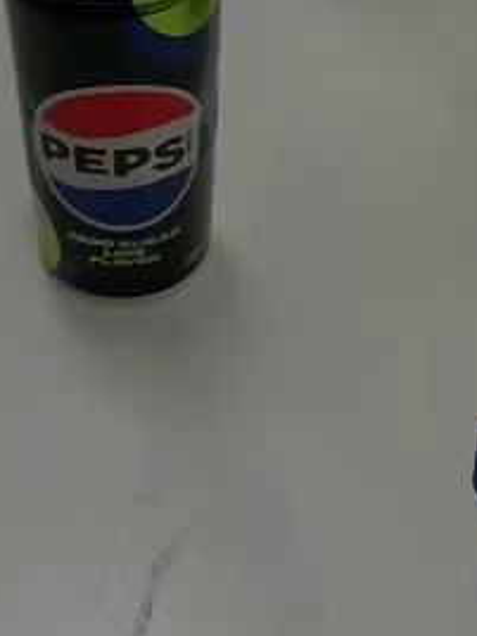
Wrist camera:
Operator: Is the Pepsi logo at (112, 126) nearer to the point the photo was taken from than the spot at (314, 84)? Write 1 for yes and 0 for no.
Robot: 1
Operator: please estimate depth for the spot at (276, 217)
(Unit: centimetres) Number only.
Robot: 29.6
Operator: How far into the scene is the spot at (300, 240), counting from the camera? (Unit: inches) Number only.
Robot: 11.4
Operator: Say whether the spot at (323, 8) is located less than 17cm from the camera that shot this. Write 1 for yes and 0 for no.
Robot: 0
